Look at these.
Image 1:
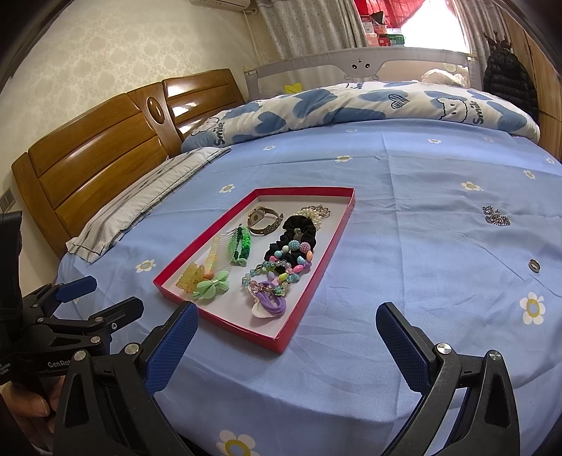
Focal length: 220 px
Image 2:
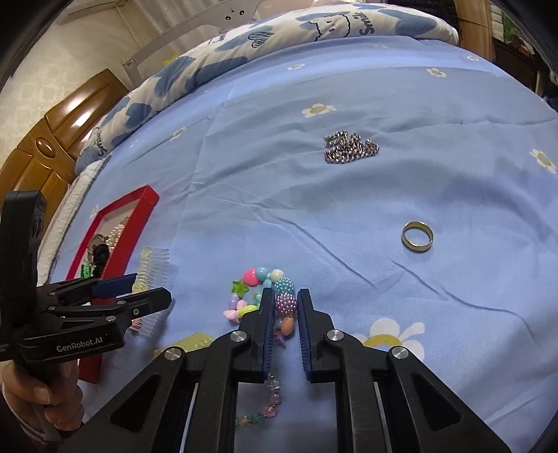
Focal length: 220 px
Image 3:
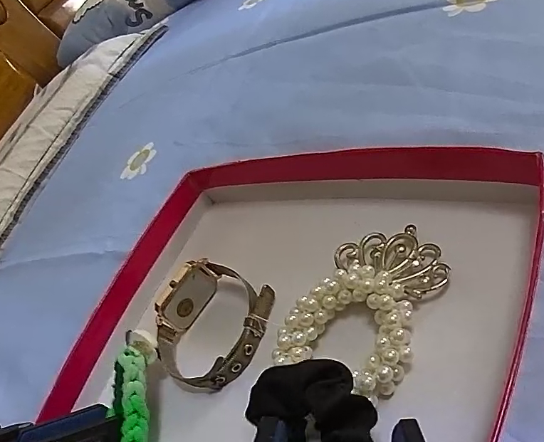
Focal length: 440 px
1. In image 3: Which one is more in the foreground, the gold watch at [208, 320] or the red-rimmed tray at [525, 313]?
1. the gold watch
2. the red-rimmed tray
2.
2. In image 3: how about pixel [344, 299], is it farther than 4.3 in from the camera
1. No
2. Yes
2.
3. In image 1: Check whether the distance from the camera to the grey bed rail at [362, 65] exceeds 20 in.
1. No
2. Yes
2.
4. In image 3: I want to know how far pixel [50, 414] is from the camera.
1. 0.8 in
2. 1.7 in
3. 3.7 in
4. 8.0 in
4.
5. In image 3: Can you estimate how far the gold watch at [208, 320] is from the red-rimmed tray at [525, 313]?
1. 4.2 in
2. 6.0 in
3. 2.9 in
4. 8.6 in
2.
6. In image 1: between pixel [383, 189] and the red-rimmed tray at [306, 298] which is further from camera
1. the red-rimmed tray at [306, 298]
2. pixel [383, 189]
2.
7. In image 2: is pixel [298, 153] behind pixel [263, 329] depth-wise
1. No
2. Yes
2.
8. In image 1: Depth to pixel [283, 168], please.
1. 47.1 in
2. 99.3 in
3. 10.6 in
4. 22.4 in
4.
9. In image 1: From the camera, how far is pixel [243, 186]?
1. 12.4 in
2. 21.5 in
2.
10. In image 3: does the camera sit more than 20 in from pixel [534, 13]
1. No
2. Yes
1.
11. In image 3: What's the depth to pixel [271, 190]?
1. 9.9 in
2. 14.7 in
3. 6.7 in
1.
